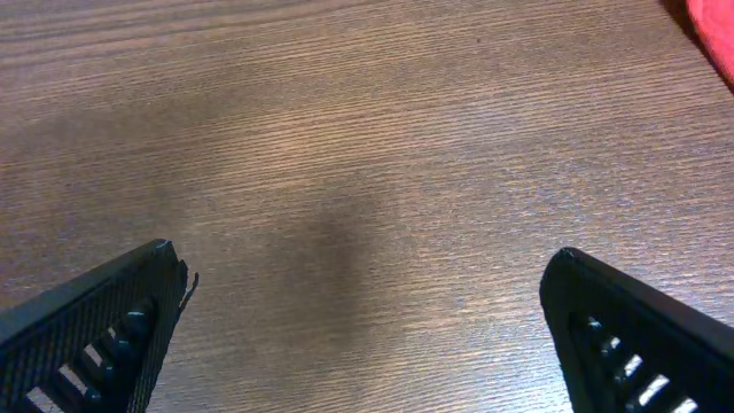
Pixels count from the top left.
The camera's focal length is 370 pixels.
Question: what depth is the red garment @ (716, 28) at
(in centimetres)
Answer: 20 centimetres

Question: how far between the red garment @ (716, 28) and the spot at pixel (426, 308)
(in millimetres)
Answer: 221 millimetres

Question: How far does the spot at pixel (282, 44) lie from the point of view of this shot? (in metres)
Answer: 0.23 metres

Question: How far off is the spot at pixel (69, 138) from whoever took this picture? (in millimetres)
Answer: 217 millimetres

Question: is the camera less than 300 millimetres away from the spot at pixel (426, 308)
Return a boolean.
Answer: true

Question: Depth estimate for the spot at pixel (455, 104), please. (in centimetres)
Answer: 21 centimetres

